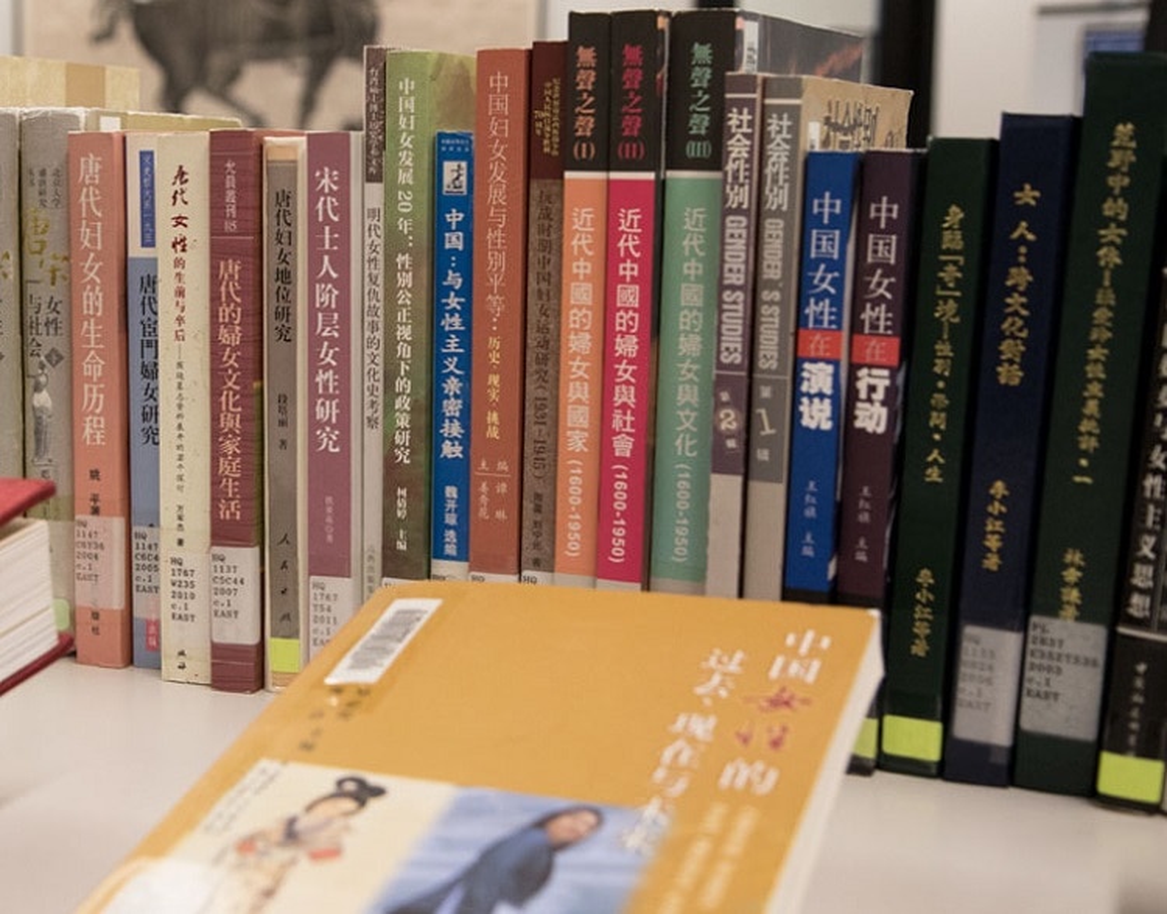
is the white sticker on book spine at 1063,678 thinner than 4 cm across
Reply YES or NO.

YES

Need to know how long the green book spine at 935,452 is before moving on.

About 21.2 cm

What is the length of the light blue book spine at 140,391 at its widest or tallest, whichever is longer?

About 20.1 cm

Do you know how wide the red book spine at 629,299 is?

About 1.6 cm

How much is the width of the green book spine at 935,452?

About 1.9 cm

What's your best estimate of how long the white sticker on book spine at 1063,678 is?

About 3.9 cm

Quick one: depth of the orange book cover at 101,397?

About 80.1 cm

